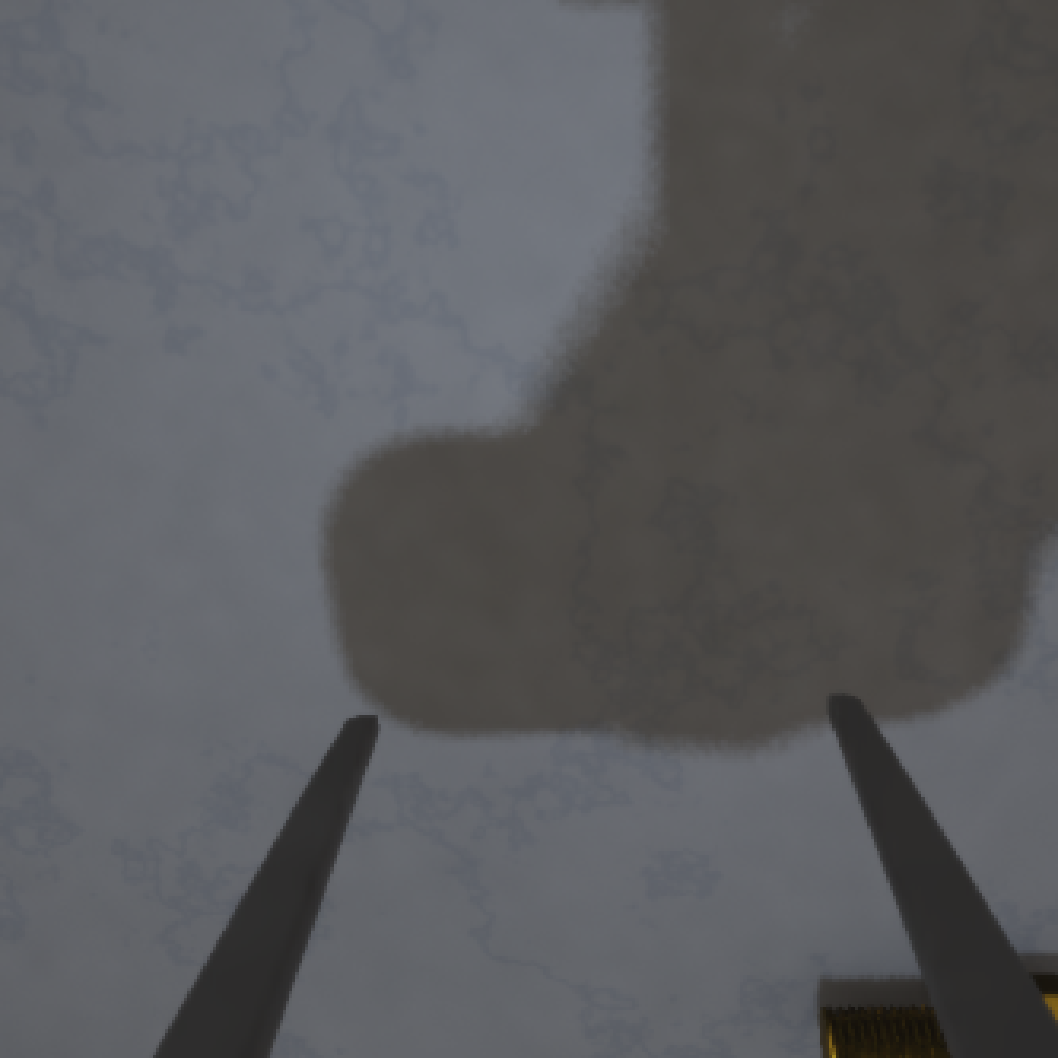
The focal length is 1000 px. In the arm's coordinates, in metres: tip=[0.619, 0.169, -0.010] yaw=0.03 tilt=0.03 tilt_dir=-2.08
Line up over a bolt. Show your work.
Bolt: pixel (922, 1043)
Where the gripper would land: (603, 639)
Gap right in the picture ≈ 0.053 m
Gap up in the picture ≈ -0.078 m
Picture right, in the arm's axes = (cos(yaw), sin(yaw)) = (cos(0.03), sin(0.03)) = (1.000, 0.030)
Picture up, in the arm's axes = (-sin(yaw), cos(yaw)) = (-0.030, 1.000)
Move = gap right × picture right + gap up × picture up = 0.053 × (1.000, 0.030) + (-0.078) × (-0.030, 1.000) = (0.055, -0.076) m
New position = tip + move = (0.619, 0.169) + (0.055, -0.076) = (0.674, 0.093) m
Length of the move = √(0.055² + (-0.076)²) = 0.094 m
Already lined up (within 0.02 m)? 0.094 ≥ 0.02, so no
